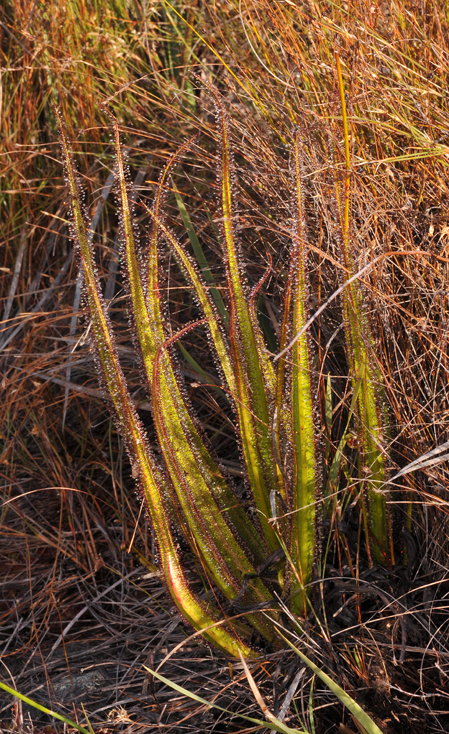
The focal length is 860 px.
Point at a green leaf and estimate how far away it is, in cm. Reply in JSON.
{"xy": [302, 405], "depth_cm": 65.5}
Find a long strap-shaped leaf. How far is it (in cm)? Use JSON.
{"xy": [136, 431], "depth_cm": 66.8}
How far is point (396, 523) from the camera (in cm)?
76.2
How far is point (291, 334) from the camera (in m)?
0.66
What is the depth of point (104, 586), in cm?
86.6
